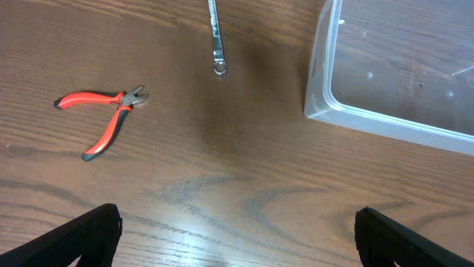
(1) How far should you strafe to line up with the container located at 400,74? (in inches)
Solution: 8.9 in to the right.
(2) The container located at 400,74 — how far ahead of the fingertips along the approach axis? (in inches)
Solution: 10.5 in.
